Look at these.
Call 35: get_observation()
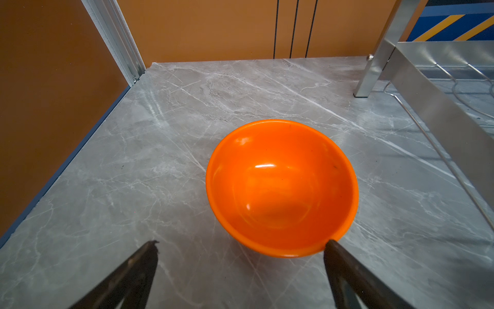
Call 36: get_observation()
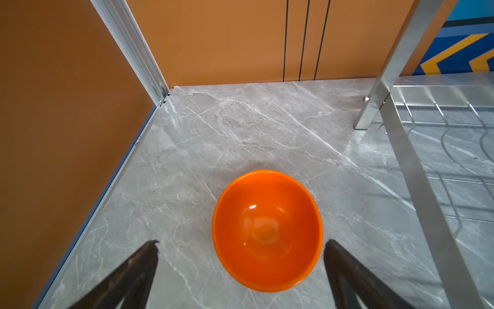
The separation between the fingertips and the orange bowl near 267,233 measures 118 mm.
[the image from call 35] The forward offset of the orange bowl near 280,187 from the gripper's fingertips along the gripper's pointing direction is 68 mm.
